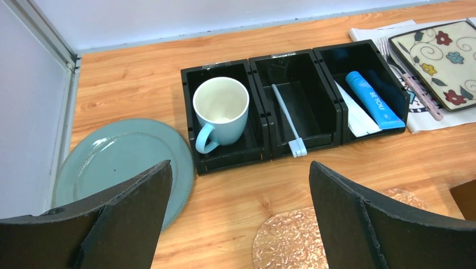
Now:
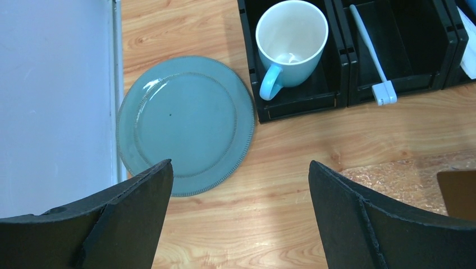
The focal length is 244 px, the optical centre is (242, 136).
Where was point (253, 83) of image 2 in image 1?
[191, 139]
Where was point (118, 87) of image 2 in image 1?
[64, 146]
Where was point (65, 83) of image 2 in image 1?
[7, 138]
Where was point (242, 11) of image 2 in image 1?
[184, 83]
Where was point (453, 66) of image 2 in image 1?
[343, 128]
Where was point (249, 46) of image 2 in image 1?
[189, 110]
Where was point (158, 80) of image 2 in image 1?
[106, 138]
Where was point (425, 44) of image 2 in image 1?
[324, 112]
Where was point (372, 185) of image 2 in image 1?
[297, 229]
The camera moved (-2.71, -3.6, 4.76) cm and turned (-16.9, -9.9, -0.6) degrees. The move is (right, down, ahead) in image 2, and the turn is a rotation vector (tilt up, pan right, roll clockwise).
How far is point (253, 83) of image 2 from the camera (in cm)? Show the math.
Match in image 1: (191, 139)
Lens distortion: small
Corrected for the turn = (191, 139) rotated by (16.9, 9.9, 0.6) degrees = (233, 65)
Shift in x = 233 - 253 = -20 px
Pixels from centre = 233 - 242 = -9 px
Depth = (focal length * move right - pixels from centre * move ahead) / shift = (244 * (-2.71) - (-9) * 4.76) / (-20) = (-661.24 - (-42.84)) / (-20) = -618.4 / (-20) = 30.9 cm
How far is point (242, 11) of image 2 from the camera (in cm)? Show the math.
Match in image 1: (184, 83)
Lens distortion: small
Corrected for the turn = (184, 83) rotated by (16.9, 9.9, 0.6) degrees = (224, 2)
Shift in x = 224 - 242 = -18 px
Pixels from centre = 224 - 242 = -18 px
Depth = (focal length * move right - pixels from centre * move ahead) / shift = (244 * (-2.71) - (-18) * 4.76) / (-18) = (-661.24 - (-85.68)) / (-18) = -575.56 / (-18) = 32.0 cm
